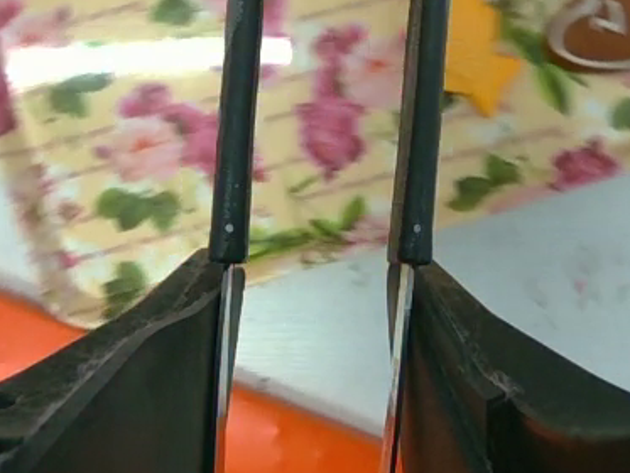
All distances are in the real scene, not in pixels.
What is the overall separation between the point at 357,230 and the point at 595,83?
12.4 centimetres

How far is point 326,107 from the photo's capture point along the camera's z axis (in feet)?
1.041

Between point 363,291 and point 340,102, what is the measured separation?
85 mm

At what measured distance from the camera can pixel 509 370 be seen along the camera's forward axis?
8.4 cm

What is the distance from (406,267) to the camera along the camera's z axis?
0.129 m

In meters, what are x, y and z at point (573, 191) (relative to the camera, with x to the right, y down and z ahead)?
(0.116, -0.020, 0.327)

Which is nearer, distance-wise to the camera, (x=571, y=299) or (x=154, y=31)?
(x=154, y=31)

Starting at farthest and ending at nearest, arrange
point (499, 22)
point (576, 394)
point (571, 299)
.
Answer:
point (571, 299) > point (499, 22) > point (576, 394)

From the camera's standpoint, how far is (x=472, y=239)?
13.02 inches

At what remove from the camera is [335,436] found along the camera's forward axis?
343mm

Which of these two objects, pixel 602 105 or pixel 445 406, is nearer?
pixel 445 406

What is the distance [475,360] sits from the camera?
8.7 cm

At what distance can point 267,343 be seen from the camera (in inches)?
13.26

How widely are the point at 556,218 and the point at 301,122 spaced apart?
0.123m

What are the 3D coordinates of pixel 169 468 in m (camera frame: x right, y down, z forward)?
(-0.017, 0.027, 0.088)

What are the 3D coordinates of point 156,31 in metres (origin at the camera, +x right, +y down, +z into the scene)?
(-0.069, -0.089, 0.313)

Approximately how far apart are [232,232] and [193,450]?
0.042m

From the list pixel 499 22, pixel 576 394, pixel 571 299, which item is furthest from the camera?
pixel 571 299

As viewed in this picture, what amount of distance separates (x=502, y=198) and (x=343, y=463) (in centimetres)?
14.0

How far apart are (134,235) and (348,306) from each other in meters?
0.101

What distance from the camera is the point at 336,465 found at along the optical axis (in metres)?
0.345

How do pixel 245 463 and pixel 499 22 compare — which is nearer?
pixel 499 22

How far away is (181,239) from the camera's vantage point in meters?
0.327
